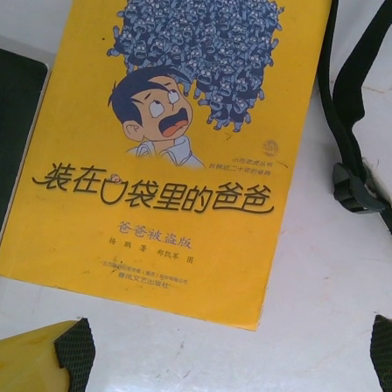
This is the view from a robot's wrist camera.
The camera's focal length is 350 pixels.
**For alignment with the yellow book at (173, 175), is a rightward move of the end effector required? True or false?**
false

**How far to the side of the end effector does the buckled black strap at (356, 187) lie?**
right: 71mm

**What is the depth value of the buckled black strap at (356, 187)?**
191mm

